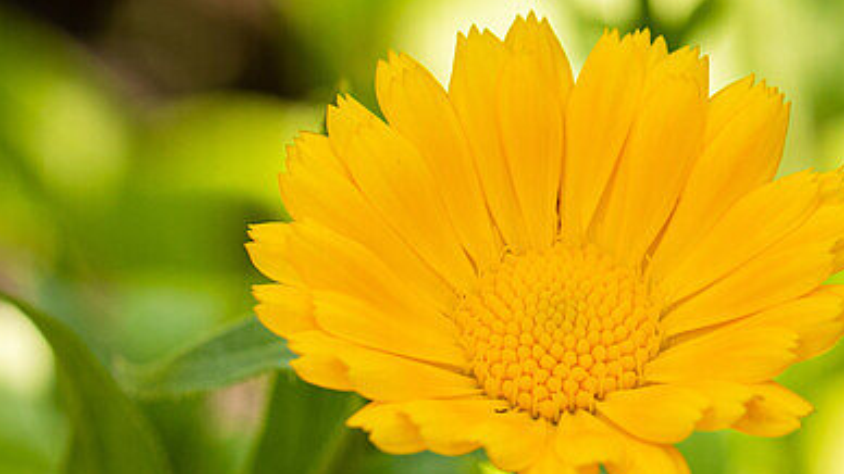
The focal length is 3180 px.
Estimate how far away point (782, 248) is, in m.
0.25
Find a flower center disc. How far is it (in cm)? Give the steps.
Position in the image: (557, 329)
Edges: (460, 340), (653, 320)
Apparent size = sqrt((653 - 460)^2 + (340 - 320)^2) = 194 px
Physical size ≈ 1.5 cm
Depth = focal length * physical size / apparent size = 3180 * 1.5 / 194 = 24.6 cm
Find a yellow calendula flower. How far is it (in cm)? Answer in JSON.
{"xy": [562, 257], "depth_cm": 25.8}
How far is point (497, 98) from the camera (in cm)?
25.6
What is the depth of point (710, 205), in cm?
25.6
